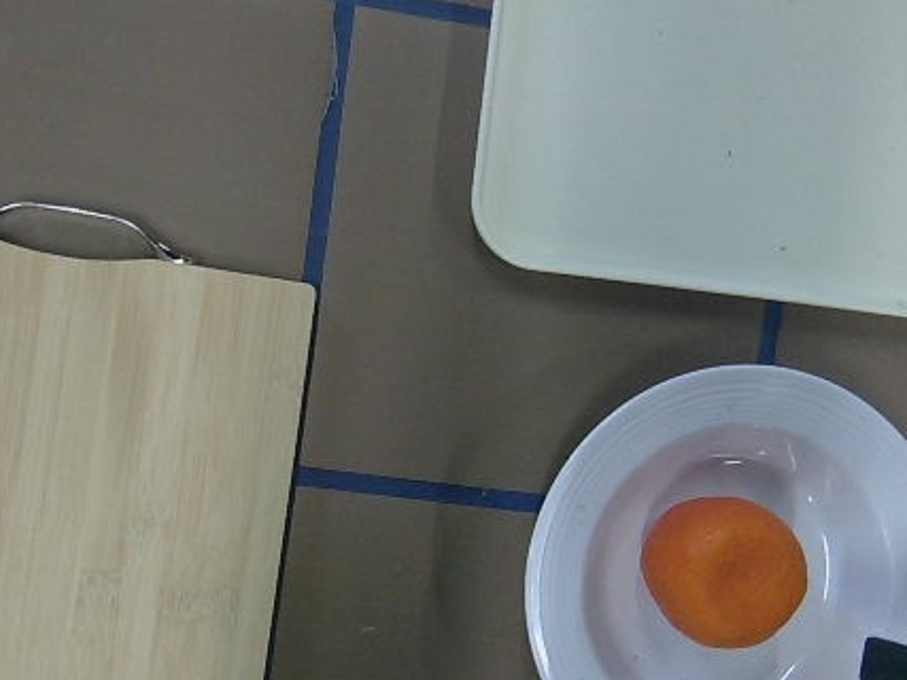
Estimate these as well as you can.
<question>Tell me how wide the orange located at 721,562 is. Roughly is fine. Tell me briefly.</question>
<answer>roughly 3 inches</answer>
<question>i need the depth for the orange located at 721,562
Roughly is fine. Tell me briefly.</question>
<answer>Depth: 18 inches.</answer>
